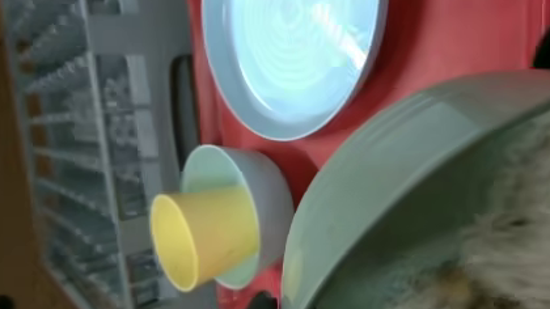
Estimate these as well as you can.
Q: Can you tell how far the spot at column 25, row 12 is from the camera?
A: 64.9 cm
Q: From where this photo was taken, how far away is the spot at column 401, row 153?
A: 8.2 cm
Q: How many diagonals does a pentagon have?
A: A pentagon has five diagonals.
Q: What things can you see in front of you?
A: Cups, a plate, a large bowl and a grey rack
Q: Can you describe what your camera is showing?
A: A yellow cup sits inside a pale cup beside a light blue dish on a red surface, with a large greenish-grey rounded object close to the camera and a grey rack to the left.
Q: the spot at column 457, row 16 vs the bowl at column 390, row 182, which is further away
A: the spot at column 457, row 16
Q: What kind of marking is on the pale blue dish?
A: Concentric rings
